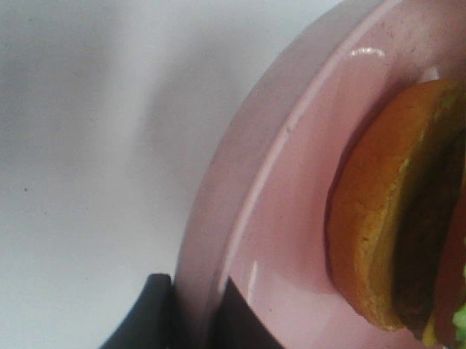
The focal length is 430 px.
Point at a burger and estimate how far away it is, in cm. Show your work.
Pixel: (383, 226)
Edge pixels: (373, 323), (416, 85)
Apparent size = sqrt((416 - 373)^2 + (323 - 85)^2) = 242 px
Actual size: about 8.8 cm
Depth = focal length * actual size / apparent size = 430 * 8.8 / 242 = 15.6 cm
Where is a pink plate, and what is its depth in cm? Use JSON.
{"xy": [292, 200], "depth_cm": 15.1}
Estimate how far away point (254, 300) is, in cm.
15.0
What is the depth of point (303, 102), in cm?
8.7
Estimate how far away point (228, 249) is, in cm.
8.9
